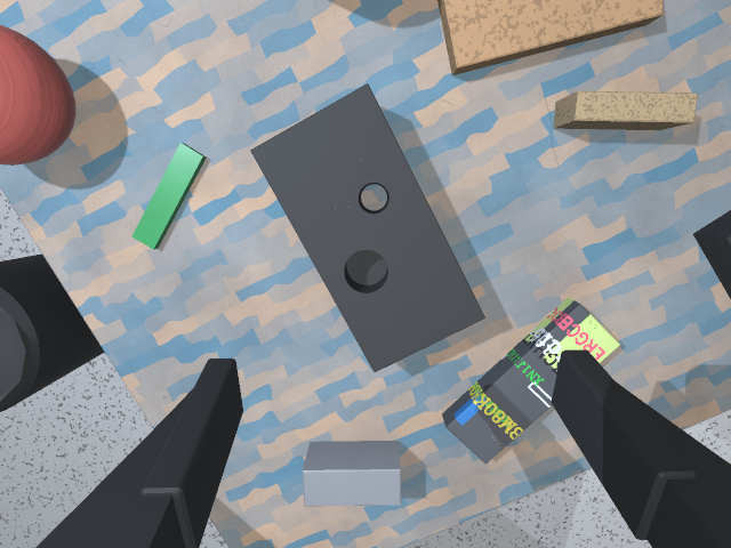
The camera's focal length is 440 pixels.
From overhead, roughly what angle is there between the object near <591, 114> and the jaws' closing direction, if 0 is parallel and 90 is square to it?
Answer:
2°.
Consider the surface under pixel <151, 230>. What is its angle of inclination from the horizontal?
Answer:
0°.
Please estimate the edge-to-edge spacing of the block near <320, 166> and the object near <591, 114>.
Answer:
3 inches.
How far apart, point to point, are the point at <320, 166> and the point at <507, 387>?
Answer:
6 inches.
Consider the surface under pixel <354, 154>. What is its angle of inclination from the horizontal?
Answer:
0°.
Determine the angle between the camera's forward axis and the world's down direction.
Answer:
10°.
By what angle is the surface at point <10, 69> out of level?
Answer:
51°.
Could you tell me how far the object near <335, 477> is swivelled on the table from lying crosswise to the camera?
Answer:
2°.
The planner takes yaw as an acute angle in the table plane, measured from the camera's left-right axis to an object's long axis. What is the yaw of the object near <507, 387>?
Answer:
46°.
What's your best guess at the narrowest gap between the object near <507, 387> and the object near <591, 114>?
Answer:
4 inches.
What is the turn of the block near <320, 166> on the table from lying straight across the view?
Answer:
62°.
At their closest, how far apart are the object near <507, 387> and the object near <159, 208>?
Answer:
8 inches.
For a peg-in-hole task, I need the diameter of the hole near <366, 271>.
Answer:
1 inch.
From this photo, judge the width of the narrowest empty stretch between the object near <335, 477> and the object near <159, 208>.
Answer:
6 inches.
